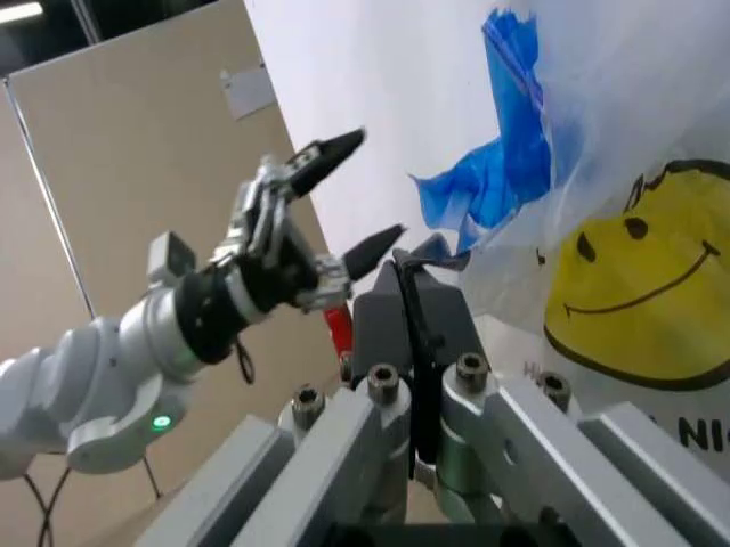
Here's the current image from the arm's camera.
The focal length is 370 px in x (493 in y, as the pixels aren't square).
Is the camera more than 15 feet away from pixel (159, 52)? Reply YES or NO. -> NO
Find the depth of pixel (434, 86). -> 1.6 feet
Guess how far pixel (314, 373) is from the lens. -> 7.9 feet
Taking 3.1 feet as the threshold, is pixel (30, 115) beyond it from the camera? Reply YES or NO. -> YES
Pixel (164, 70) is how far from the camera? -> 7.0 feet
